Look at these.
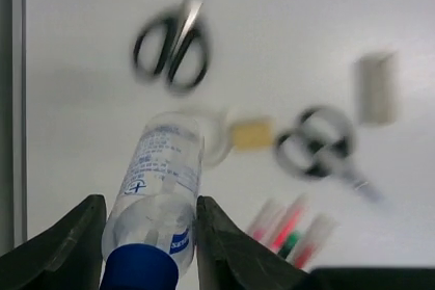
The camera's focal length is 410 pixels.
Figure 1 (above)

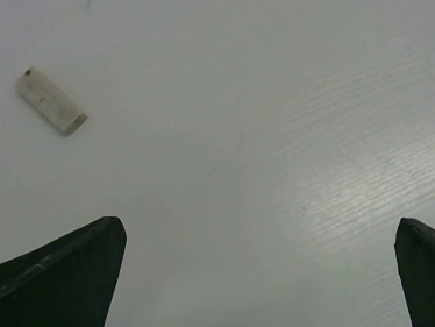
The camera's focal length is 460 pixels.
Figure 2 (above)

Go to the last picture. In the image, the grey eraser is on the left.
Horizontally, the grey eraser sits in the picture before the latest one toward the right.
